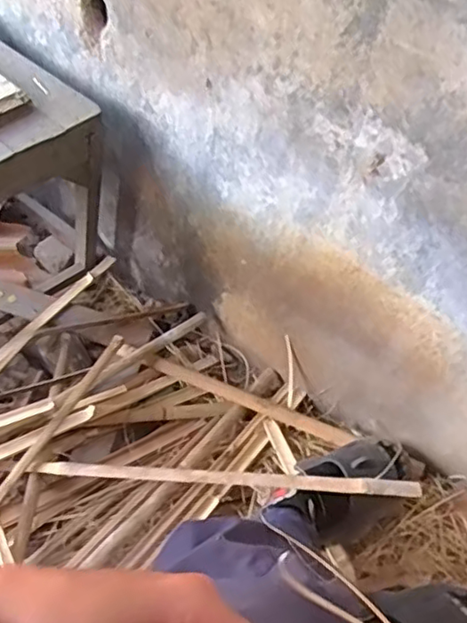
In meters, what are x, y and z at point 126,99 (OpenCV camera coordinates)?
(-0.183, -0.348, 1.051)

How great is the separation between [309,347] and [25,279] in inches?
23.99

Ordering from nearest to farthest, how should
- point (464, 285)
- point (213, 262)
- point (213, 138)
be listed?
point (464, 285) < point (213, 138) < point (213, 262)

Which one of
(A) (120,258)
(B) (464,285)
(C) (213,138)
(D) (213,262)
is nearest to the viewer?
(B) (464,285)

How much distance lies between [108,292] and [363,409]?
1.841 feet

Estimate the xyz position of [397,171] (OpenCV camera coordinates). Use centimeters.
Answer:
(19.8, -17.1, 83.7)

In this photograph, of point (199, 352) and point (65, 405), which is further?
point (199, 352)

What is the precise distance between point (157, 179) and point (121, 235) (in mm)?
193

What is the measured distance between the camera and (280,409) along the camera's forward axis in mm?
1149

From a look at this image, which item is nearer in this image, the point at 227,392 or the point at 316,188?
the point at 316,188

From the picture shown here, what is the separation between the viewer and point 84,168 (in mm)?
1062

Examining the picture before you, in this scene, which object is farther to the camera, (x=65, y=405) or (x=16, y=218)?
(x=16, y=218)

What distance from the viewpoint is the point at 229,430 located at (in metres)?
1.11

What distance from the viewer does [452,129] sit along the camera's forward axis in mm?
770

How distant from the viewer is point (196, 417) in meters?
1.12

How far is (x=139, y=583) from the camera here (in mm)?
283

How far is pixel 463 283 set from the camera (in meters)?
0.87

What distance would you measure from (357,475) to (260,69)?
1.977 ft

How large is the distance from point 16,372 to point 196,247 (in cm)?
40.6

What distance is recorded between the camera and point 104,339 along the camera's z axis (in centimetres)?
120.0

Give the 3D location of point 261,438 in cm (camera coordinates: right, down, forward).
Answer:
(4.5, 23.3, 111.4)

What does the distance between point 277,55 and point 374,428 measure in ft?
2.10

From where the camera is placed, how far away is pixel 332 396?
3.762 feet
